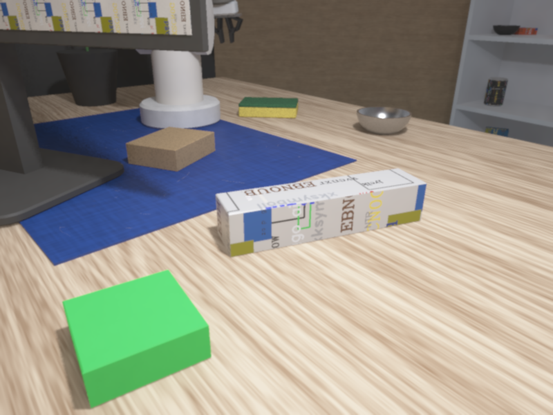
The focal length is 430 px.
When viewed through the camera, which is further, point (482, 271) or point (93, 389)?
point (482, 271)

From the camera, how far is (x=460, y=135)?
2.199 feet

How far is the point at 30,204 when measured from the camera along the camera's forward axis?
1.320 ft

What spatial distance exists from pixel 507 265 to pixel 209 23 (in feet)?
1.872

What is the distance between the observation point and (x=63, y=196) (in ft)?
1.401

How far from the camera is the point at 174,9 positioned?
0.314 m

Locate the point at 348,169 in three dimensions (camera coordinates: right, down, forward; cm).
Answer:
(8.8, -4.7, 53.0)

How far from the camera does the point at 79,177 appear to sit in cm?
46.7

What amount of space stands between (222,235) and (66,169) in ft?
0.796

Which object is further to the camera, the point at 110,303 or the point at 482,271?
the point at 482,271

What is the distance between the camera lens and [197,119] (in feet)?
2.255

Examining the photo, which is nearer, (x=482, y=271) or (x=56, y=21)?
(x=482, y=271)

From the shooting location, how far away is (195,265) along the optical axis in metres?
0.330

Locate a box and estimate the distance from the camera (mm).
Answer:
(316, 209), 352 mm

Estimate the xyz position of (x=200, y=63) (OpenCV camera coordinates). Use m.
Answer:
(-0.125, -0.237, 0.704)

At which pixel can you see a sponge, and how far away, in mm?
[268,107], 767 mm

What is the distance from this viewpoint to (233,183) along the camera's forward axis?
479 millimetres

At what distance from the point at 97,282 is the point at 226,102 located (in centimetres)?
65.9

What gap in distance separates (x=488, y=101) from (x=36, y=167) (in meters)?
1.799
